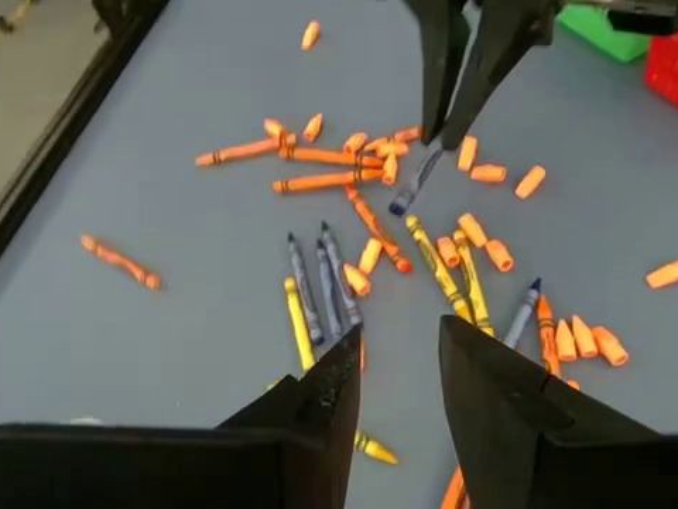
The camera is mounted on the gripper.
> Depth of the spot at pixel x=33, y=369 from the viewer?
34.4 cm
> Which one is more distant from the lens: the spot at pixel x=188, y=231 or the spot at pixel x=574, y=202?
The spot at pixel x=188, y=231
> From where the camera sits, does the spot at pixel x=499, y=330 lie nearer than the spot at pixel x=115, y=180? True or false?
True
